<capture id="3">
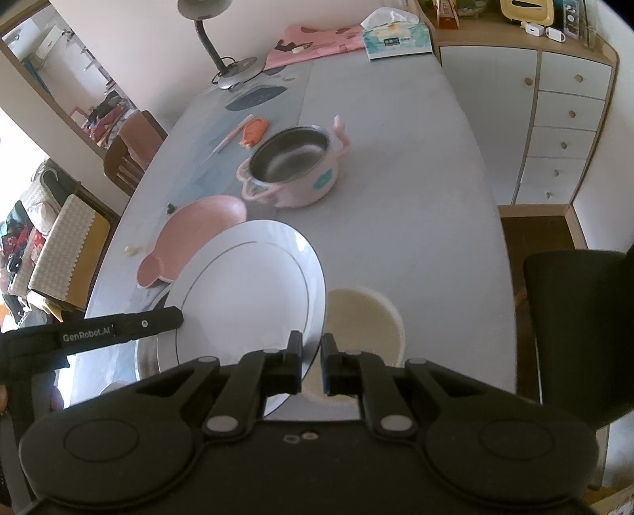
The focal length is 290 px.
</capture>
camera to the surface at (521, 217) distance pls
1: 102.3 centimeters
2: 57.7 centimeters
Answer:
1: 102.3 centimeters
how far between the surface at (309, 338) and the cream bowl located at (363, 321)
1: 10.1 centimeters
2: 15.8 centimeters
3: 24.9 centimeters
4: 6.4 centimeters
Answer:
2: 15.8 centimeters
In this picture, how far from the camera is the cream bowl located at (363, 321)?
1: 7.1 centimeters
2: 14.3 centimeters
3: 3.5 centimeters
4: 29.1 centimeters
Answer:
4: 29.1 centimeters
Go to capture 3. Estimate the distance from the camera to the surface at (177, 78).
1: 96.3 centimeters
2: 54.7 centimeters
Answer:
1: 96.3 centimeters
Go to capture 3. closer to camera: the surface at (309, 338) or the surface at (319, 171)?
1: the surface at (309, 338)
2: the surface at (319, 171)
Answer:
1: the surface at (309, 338)
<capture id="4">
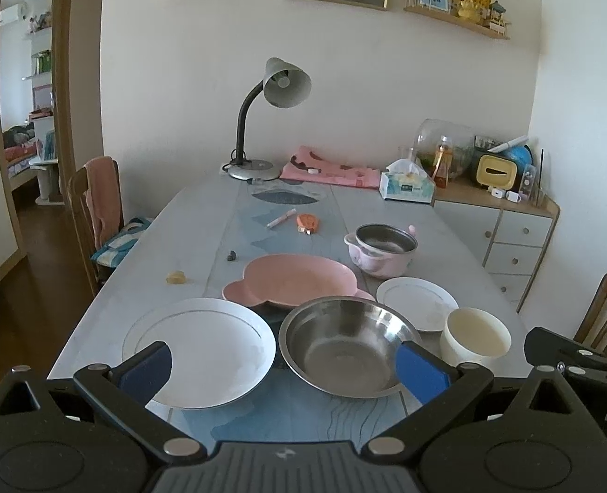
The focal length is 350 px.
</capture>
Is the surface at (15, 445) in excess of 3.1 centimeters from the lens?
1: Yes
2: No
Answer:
1: Yes
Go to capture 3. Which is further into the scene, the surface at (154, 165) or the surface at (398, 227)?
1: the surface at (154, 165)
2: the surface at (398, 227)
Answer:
1: the surface at (154, 165)
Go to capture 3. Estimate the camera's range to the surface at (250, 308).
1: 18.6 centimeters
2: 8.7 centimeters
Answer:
1: 18.6 centimeters
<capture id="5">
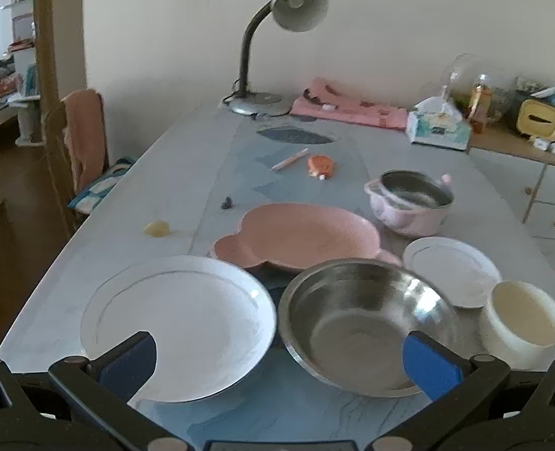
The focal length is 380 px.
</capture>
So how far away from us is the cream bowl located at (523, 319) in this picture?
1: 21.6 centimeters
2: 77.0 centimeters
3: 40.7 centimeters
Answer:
3: 40.7 centimeters
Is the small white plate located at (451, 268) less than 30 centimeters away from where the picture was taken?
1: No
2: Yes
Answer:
1: No
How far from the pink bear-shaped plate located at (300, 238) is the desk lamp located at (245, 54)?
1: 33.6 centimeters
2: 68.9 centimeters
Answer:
2: 68.9 centimeters
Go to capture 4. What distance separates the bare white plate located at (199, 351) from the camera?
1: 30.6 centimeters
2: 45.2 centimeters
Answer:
2: 45.2 centimeters
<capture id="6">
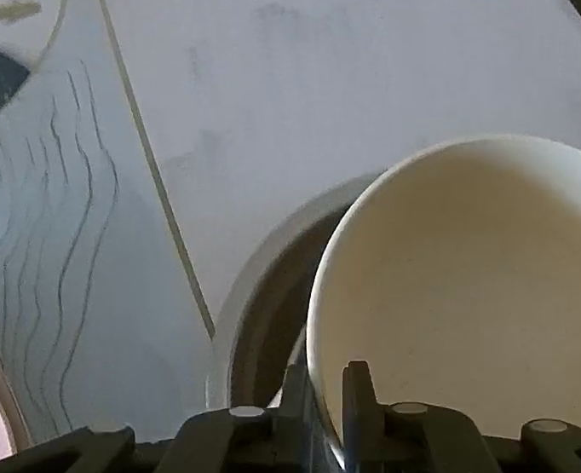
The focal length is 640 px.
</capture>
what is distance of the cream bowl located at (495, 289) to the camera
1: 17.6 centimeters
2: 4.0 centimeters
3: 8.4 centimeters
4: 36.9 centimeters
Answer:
1: 17.6 centimeters
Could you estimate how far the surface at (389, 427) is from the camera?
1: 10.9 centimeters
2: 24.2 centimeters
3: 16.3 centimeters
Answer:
1: 10.9 centimeters
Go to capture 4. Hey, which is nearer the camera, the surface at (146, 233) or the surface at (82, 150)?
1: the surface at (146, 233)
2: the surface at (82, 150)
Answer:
1: the surface at (146, 233)
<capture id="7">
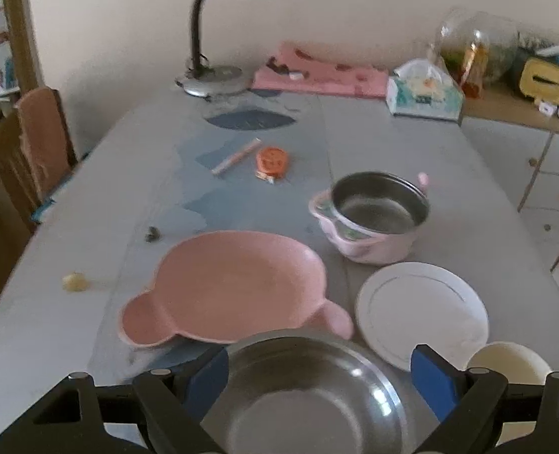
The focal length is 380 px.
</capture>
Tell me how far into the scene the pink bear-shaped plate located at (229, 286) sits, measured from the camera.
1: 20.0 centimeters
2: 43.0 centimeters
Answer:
2: 43.0 centimeters
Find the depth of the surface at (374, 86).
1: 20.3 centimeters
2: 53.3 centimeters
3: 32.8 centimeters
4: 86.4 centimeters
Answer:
4: 86.4 centimeters
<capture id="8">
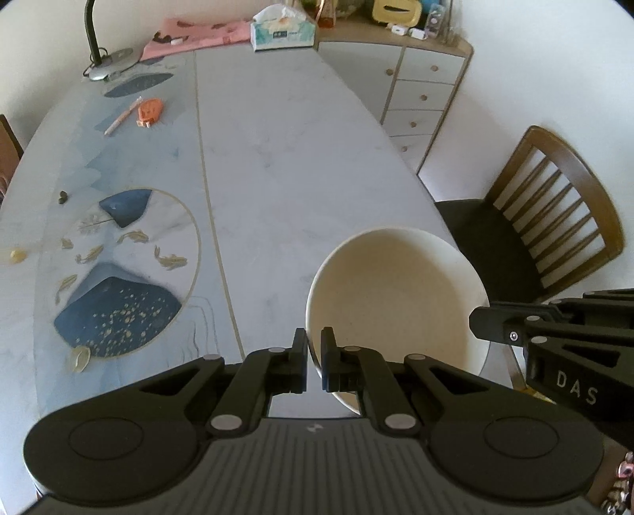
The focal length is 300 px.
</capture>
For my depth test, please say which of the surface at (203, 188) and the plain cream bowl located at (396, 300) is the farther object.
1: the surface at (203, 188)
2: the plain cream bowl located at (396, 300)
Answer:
1: the surface at (203, 188)
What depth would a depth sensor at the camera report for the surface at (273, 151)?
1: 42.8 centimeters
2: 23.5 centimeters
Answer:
1: 42.8 centimeters
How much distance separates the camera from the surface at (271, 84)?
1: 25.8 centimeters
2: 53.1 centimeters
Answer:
2: 53.1 centimeters
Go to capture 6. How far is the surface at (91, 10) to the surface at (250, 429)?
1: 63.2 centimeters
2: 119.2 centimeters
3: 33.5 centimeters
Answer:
3: 33.5 centimeters
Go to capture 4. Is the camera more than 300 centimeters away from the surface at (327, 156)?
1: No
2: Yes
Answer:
1: No
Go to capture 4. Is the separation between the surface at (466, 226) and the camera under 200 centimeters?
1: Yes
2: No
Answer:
1: Yes
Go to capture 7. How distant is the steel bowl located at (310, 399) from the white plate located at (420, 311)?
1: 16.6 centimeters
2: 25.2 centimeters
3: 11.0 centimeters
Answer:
1: 16.6 centimeters
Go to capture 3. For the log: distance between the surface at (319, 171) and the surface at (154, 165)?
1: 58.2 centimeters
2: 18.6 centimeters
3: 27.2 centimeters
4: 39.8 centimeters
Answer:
1: 58.2 centimeters
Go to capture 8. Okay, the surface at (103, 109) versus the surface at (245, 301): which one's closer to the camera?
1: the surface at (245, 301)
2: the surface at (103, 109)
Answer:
1: the surface at (245, 301)
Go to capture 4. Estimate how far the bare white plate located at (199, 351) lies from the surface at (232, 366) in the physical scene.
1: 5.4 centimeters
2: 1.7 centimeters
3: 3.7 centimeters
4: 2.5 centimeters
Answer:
1: 5.4 centimeters
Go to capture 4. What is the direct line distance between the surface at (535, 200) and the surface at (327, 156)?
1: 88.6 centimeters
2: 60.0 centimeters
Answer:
1: 88.6 centimeters
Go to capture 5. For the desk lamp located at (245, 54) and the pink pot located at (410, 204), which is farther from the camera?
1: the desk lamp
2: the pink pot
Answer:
1: the desk lamp
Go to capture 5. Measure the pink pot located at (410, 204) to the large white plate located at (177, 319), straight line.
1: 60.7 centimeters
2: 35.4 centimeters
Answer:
2: 35.4 centimeters
